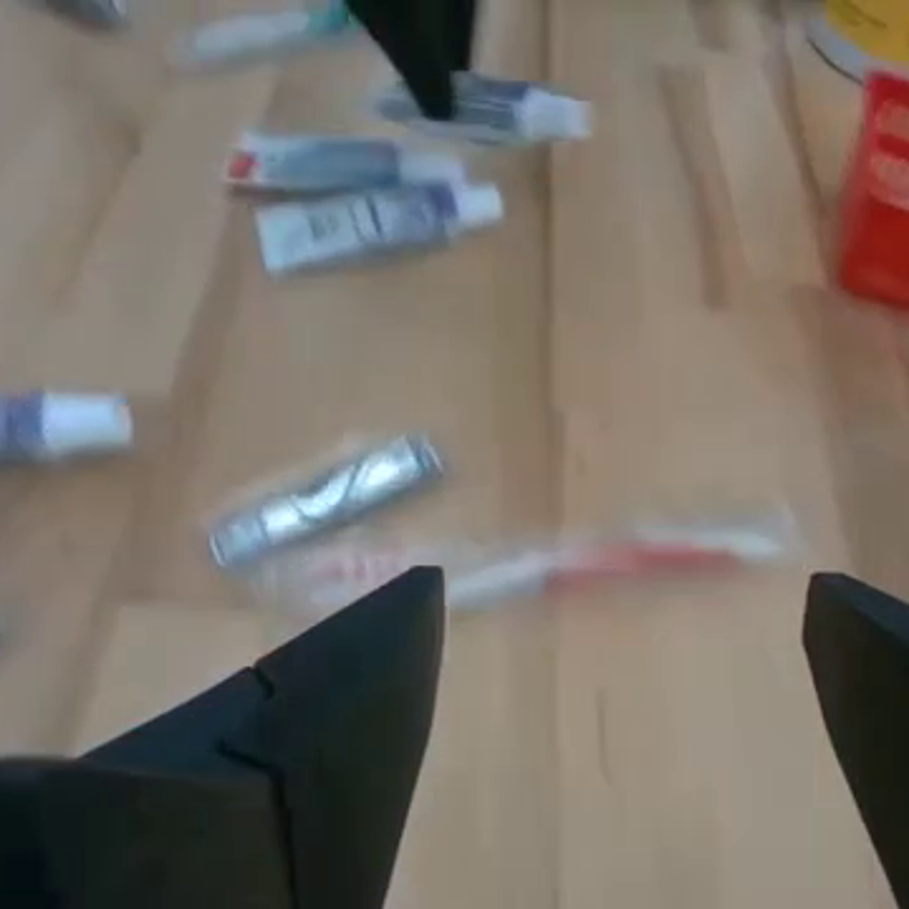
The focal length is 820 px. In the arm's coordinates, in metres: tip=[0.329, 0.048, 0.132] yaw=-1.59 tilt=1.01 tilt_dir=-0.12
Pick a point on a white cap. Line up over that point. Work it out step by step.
White cap: at (84, 420)
Where the gripper would land: (516, 843)
Gap right in the picture ≈ -0.143 m
Gap up in the picture ≈ 0.111 m
Picture right, in the arm's axes = (cos(yaw), sin(yaw)) = (cos(-1.59), sin(-1.59)) = (-0.019, -1.000)
Picture up, in the arm's axes = (-sin(yaw), cos(yaw)) = (1.000, -0.019)
Move = gap right × picture right + gap up × picture up = -0.143 × (-0.019, -1.000) + 0.111 × (1.000, -0.019) = (0.114, 0.141) m
Target = tip + move = (0.329, 0.048) + (0.114, 0.141) = (0.443, 0.189) m
Distance to move = √(0.114² + 0.141²) = 0.181 m
Lined up already (within 0.02 m)? 0.181 ≥ 0.02, so no
